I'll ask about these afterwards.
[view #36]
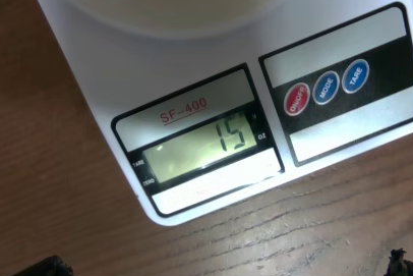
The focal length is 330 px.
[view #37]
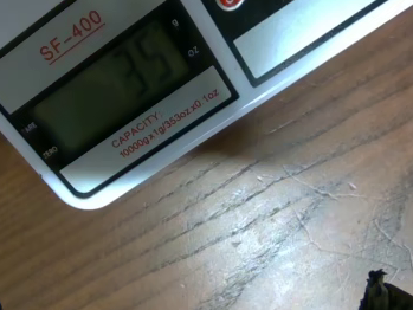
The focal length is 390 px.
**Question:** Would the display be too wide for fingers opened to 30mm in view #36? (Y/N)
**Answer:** N

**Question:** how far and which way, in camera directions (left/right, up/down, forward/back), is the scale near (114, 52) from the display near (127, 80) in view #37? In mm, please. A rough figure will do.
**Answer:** left: 4, up: 8, back: 3

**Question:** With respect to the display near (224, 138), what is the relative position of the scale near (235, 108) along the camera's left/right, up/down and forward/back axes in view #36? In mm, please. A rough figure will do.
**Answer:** right: 5, up: 13, back: 4

